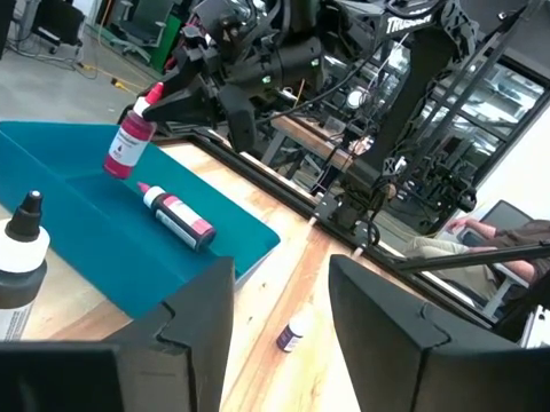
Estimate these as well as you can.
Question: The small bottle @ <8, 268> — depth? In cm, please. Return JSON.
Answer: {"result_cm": 17.9}

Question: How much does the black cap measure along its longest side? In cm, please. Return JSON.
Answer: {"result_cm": 2.2}

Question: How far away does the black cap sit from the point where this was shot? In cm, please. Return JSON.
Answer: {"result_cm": 17.7}

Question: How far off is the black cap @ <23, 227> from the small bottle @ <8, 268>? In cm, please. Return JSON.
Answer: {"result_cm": 2.2}

